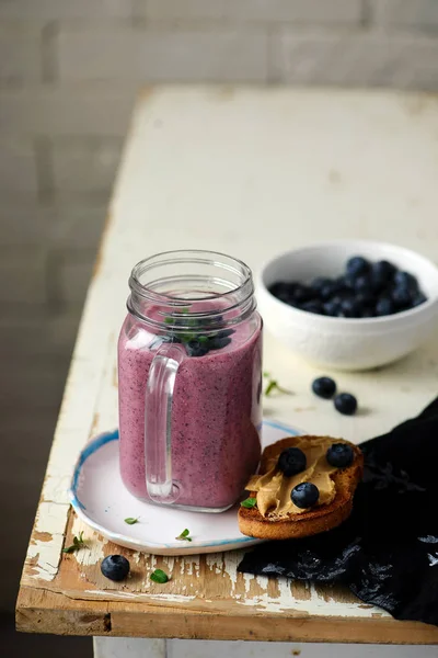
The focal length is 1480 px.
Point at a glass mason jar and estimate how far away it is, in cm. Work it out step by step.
Position in the image: (191, 381)
Opposite edges: (188, 508), (193, 251)
Size in pixels = √((193 − 188)² + (508 − 251)²) = 257 px
Physical size ≈ 13.9 cm
Depth = focal length × physical size ÷ size in pixels = 1480 × 13.9 ÷ 257 = 80.0 cm
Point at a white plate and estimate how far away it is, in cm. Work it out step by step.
Position in the image: (152, 521)
Opposite edges: (69, 492), (260, 541)
Size in pixels = √((260 − 69)² + (541 − 492)²) = 197 px
Physical size ≈ 10.9 cm
Depth = focal length × physical size ÷ size in pixels = 1480 × 10.9 ÷ 197 = 81.9 cm
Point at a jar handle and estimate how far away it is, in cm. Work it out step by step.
Position in the image: (161, 423)
Opposite edges: (158, 501), (164, 343)
Size in pixels = √((164 − 158)² + (501 − 343)²) = 158 px
Physical size ≈ 8.3 cm
Depth = focal length × physical size ÷ size in pixels = 1480 × 8.3 ÷ 158 = 77.7 cm
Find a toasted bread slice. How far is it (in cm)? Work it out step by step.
Position in the image: (311, 515)
Opposite edges: (243, 533), (362, 467)
Size in pixels = √((362 − 243)² + (533 − 467)²) = 136 px
Physical size ≈ 7.3 cm
Depth = focal length × physical size ÷ size in pixels = 1480 × 7.3 ÷ 136 = 79.4 cm
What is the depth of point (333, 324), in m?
0.976
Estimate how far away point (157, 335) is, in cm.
79.3
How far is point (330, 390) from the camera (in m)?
0.968
